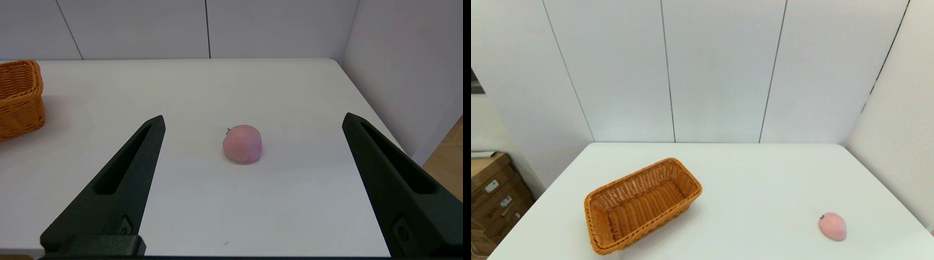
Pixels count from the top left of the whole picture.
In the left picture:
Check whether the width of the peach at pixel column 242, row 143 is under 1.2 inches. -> no
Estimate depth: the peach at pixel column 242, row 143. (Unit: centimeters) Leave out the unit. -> 34
